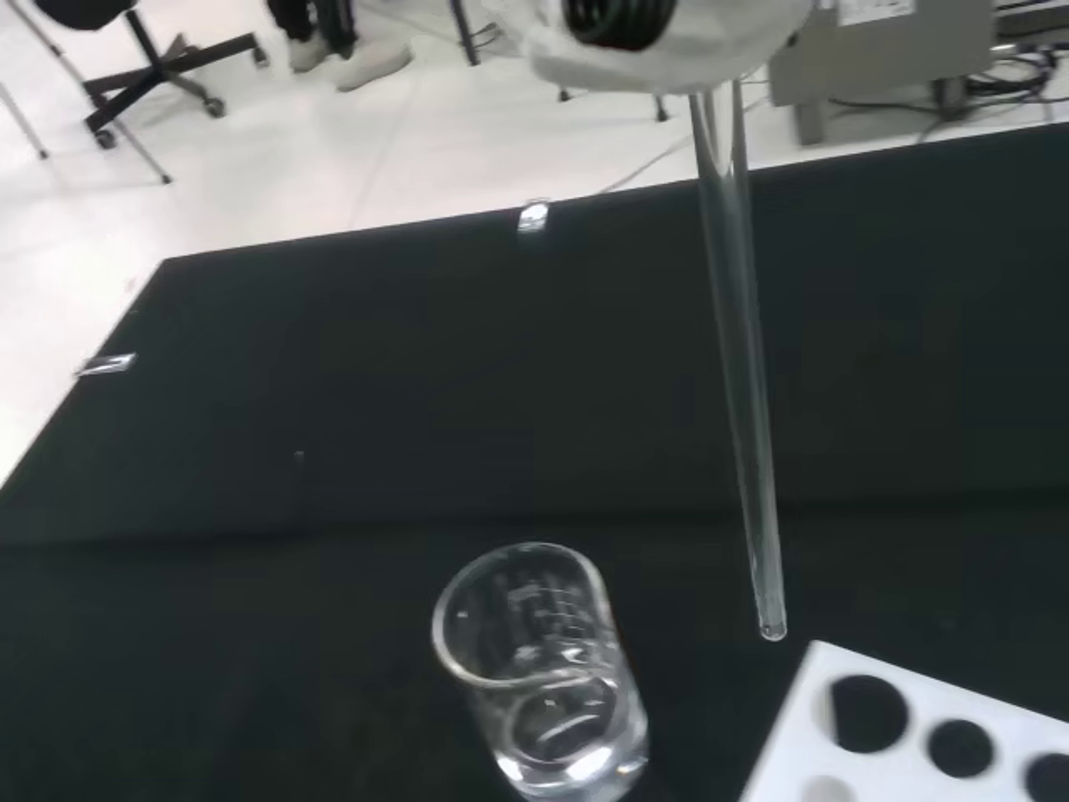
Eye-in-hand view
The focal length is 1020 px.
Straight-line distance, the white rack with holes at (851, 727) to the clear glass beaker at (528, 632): 15 centimeters.
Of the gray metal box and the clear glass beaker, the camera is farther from the gray metal box.
